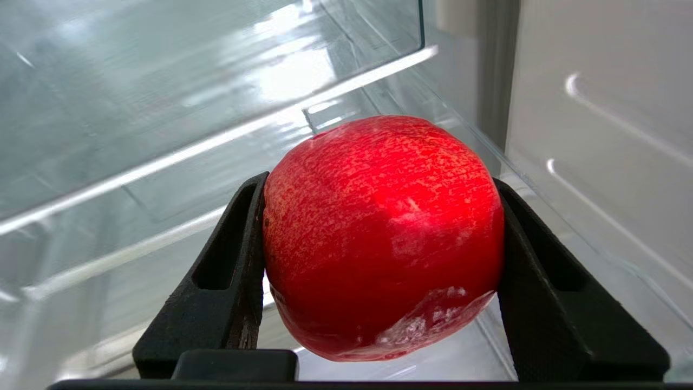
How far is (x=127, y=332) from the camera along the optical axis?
0.371 m

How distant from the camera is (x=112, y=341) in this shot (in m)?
0.379

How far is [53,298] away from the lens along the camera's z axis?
36.5cm
